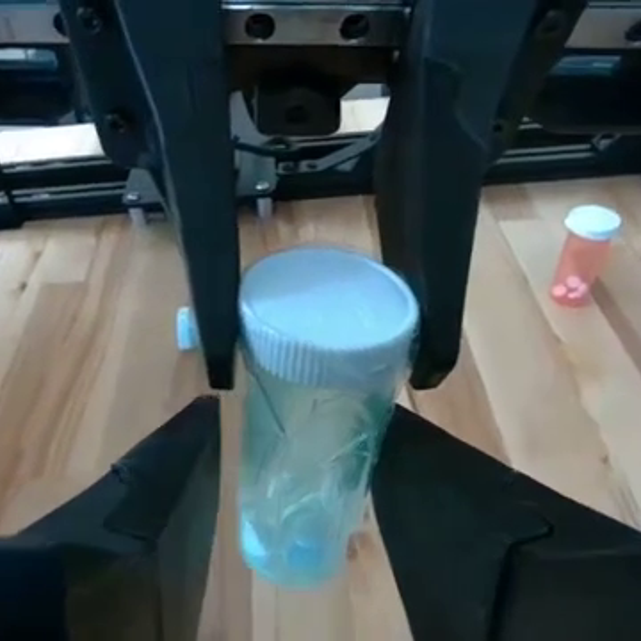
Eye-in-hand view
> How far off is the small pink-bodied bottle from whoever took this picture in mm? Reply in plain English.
The camera is separated from the small pink-bodied bottle by 335 mm.
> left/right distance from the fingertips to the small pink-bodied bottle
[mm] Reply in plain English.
To line the gripper up with the small pink-bodied bottle, it needs to move 189 mm right.
